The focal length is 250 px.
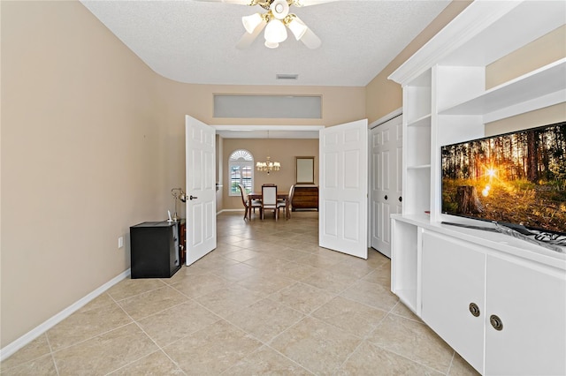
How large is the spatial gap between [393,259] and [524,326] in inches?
47.7

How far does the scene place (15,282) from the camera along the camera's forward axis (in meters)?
1.64

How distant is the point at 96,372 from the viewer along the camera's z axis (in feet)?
4.69

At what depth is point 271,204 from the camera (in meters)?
6.91

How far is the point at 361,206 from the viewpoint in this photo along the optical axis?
11.5 feet

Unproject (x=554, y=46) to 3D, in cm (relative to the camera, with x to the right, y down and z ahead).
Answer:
(160, -84, 145)

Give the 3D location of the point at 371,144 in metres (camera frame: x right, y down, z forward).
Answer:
(1.44, -0.71, 3.98)

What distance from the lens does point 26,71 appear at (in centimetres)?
171

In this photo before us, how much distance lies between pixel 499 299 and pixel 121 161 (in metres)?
3.41

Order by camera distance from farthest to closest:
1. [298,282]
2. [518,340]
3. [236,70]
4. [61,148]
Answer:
[236,70]
[298,282]
[61,148]
[518,340]

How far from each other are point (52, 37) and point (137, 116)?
1213 mm

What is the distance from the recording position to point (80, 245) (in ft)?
7.21

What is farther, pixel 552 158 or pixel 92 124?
pixel 92 124

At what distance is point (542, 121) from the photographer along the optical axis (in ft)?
4.82

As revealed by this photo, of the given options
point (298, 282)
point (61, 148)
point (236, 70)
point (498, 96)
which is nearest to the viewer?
point (498, 96)

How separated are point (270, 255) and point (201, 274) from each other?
1.08 meters

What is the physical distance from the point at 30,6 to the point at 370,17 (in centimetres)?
273

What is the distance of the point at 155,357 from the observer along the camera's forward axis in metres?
1.54

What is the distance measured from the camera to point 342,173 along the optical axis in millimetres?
3740

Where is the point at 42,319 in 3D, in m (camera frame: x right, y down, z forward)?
(-1.78, 0.97, 1.82)

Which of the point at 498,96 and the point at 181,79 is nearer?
the point at 498,96

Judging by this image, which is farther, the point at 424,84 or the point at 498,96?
the point at 424,84

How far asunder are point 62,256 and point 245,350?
1.69 m
